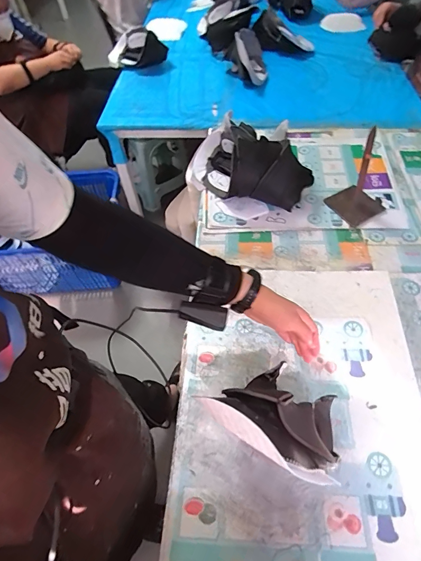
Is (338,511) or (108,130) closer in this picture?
(338,511)

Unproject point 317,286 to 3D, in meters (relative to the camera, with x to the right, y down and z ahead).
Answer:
(0.251, 0.013, 0.837)

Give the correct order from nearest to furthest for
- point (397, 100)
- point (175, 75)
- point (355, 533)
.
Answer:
point (355, 533) → point (397, 100) → point (175, 75)

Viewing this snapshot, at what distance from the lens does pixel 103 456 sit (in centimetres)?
45.1

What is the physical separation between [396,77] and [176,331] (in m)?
1.339

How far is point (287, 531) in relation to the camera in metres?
0.571

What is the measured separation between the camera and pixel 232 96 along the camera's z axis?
1337 mm

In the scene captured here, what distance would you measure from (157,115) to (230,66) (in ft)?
1.384

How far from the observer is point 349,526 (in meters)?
0.569

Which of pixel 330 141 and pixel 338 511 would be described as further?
pixel 330 141

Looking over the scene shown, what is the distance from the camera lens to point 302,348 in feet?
1.999

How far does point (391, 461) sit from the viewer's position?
0.618 metres

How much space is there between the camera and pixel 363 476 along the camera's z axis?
0.606 m

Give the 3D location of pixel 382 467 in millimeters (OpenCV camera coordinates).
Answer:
(292, 317, 612)

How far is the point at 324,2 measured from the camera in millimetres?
1769

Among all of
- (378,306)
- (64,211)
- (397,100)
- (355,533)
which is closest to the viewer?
(64,211)

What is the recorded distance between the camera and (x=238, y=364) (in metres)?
0.737

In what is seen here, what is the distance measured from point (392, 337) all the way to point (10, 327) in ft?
2.307

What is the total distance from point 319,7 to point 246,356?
1.917 meters

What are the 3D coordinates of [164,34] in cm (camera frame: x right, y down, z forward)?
(-22.4, -122.4, 176.3)

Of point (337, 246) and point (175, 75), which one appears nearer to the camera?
point (337, 246)

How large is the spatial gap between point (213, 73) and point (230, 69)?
7.5 centimetres

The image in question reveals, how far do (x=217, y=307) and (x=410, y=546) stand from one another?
0.476 meters
